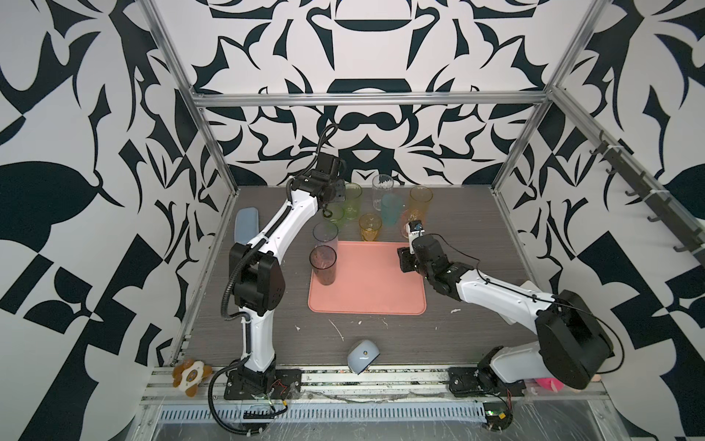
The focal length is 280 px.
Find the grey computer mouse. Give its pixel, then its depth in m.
(361, 355), 0.715 m
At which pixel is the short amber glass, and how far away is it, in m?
(370, 225), 1.076 m
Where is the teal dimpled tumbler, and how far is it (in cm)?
(391, 203), 105.9 cm
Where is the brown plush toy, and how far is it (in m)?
(187, 375), 0.740 m
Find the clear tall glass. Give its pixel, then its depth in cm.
(381, 186), 115.0 cm
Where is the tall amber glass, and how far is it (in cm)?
(421, 196), 102.8 cm
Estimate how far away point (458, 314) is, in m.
0.888
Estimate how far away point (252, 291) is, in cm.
52.5
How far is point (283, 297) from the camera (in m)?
0.581
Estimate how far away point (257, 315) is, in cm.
55.2
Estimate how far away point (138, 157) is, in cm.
74.4
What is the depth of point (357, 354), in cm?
72.8
